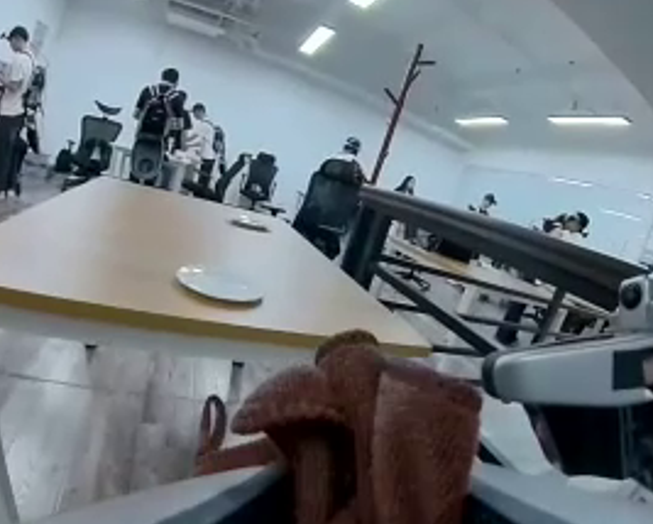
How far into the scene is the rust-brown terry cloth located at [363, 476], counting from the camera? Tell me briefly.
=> From the lens, the rust-brown terry cloth located at [363, 476] is about 7.9 cm away.
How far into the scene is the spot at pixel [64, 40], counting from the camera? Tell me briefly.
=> From the lens, the spot at pixel [64, 40] is about 423.3 cm away.
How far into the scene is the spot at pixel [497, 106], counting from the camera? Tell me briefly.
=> From the lens, the spot at pixel [497, 106] is about 497.4 cm away.
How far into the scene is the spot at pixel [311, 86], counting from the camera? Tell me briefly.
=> From the lens, the spot at pixel [311, 86] is about 557.7 cm away.
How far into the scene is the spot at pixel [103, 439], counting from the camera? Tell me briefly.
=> From the lens, the spot at pixel [103, 439] is about 106.7 cm away.
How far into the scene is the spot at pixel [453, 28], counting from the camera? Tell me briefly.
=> From the lens, the spot at pixel [453, 28] is about 377.5 cm away.
